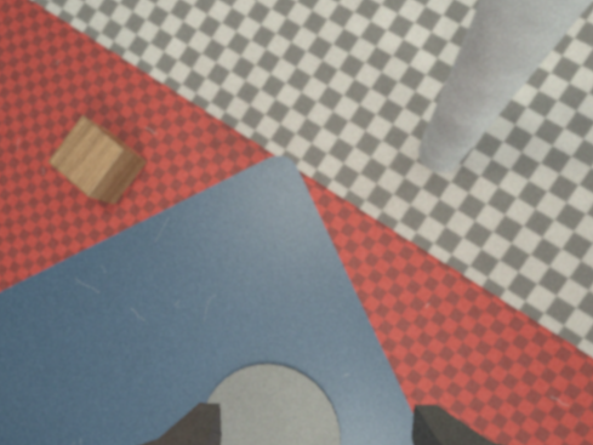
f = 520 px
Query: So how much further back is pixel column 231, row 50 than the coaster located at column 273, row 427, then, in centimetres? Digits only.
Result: 83.8
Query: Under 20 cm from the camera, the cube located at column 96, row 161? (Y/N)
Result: N
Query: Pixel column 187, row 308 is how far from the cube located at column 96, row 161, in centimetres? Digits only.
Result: 12.5
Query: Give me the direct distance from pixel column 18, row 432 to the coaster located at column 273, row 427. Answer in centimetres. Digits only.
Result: 20.4
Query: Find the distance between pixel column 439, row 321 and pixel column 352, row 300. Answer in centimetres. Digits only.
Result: 6.1
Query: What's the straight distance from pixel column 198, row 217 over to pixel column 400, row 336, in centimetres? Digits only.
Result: 17.0
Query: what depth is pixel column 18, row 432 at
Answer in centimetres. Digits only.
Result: 38.9
